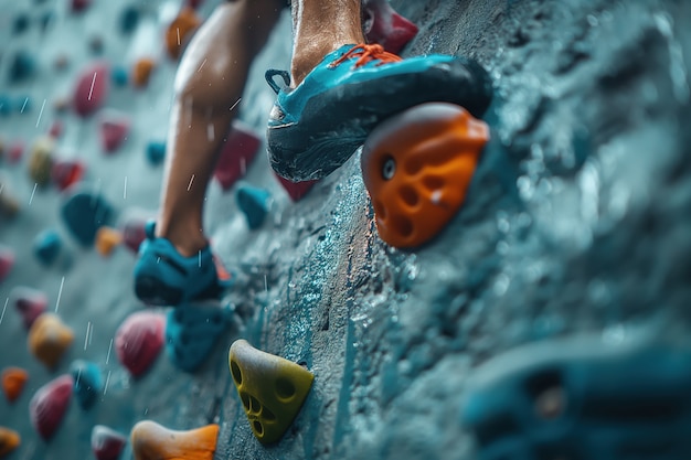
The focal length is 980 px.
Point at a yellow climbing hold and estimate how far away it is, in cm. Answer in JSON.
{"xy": [268, 389], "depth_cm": 118.1}
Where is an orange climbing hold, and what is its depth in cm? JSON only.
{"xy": [421, 170], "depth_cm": 99.7}
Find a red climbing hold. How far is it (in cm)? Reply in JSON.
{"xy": [236, 154], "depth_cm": 188.4}
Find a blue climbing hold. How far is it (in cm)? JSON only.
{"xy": [194, 332], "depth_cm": 155.6}
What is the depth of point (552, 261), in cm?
89.9
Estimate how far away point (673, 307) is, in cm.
82.0
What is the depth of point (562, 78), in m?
0.97
